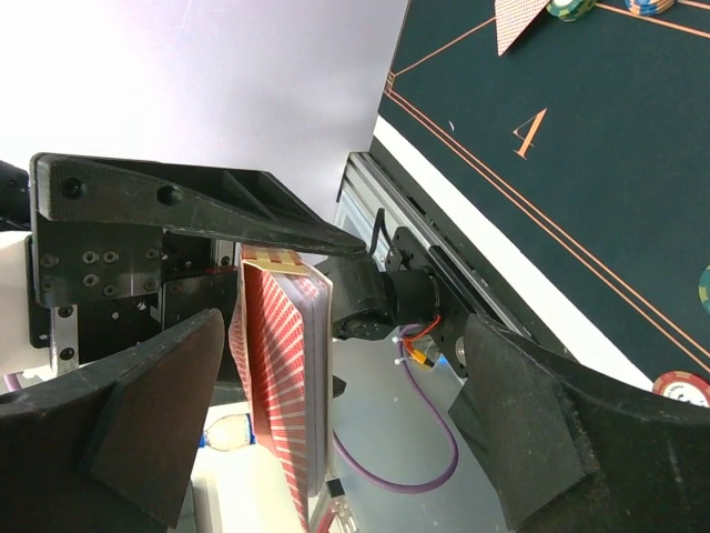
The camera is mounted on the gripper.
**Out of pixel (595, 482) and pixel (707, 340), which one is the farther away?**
pixel (707, 340)

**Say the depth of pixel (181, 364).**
11.0 centimeters

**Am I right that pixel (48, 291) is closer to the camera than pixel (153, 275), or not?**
yes

